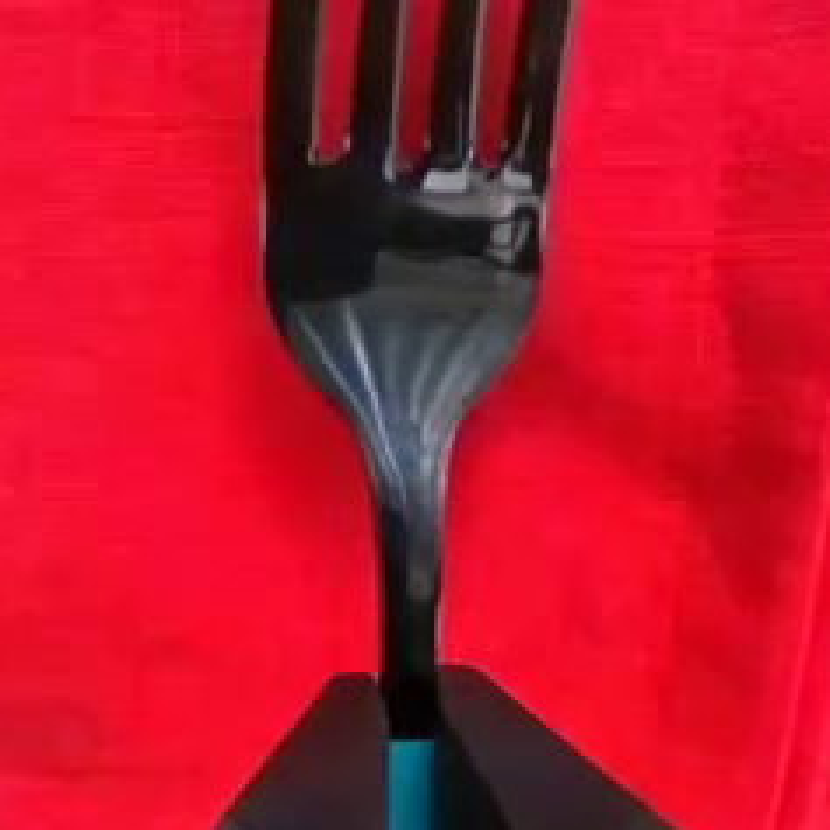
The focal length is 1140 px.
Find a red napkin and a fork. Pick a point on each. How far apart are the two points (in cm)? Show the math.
Red napkin: at (99, 460), depth ≈ 12.5 cm
Fork: at (400, 239), depth ≈ 9.8 cm
Offset across the image ≈ 3.5 cm
Depth offset = 12.5 - 9.8 = 2.7 cm
Straight-line distance = sqrt(offset across the image^2 + depth offset^2) = sqrt(3.5^2 + 2.7^2) = 4.4 cm
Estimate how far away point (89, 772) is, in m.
0.142
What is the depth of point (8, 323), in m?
0.121
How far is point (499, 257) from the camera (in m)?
0.098
